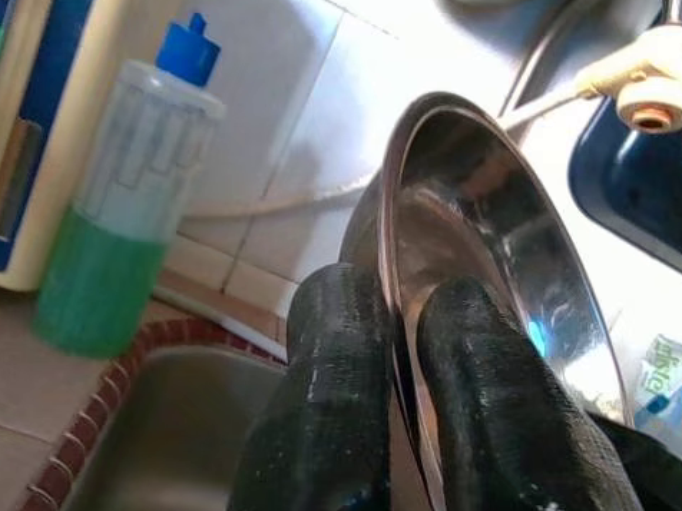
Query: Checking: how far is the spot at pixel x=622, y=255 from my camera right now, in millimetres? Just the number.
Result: 567
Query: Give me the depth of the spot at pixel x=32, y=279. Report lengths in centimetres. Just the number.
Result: 33.8
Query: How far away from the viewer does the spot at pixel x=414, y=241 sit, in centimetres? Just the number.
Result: 18.8
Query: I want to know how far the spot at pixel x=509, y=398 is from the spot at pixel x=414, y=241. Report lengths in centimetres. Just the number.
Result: 12.4
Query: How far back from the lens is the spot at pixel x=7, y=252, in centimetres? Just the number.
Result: 32.9
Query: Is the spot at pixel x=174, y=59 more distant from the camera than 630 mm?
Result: no
